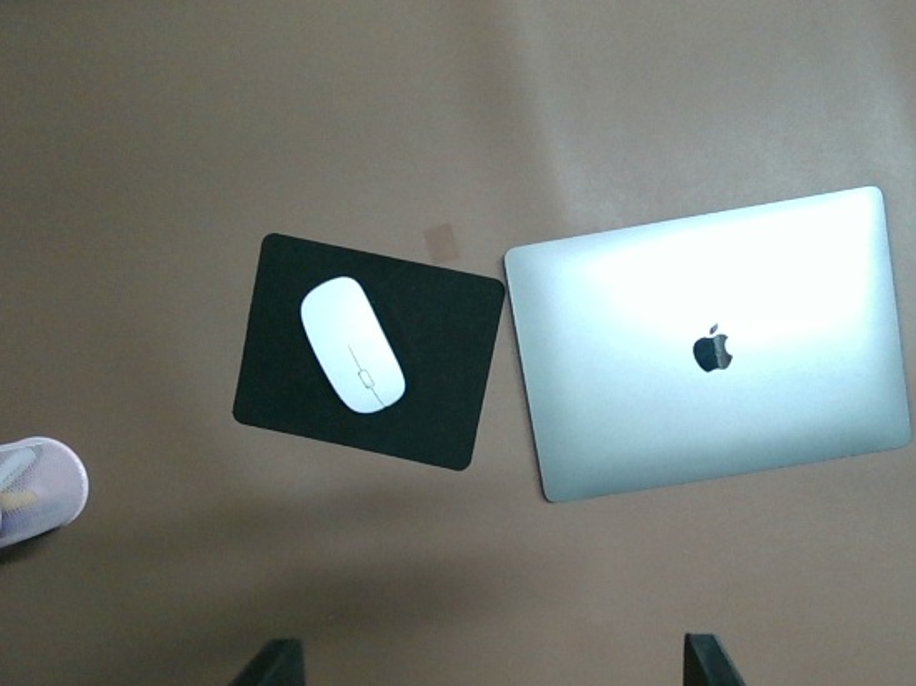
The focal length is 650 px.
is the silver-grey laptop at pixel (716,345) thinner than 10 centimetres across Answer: Nope.
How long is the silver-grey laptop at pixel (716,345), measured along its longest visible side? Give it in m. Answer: ~0.304 metres.
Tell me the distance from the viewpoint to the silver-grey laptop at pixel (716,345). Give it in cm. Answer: ~52.1 centimetres.
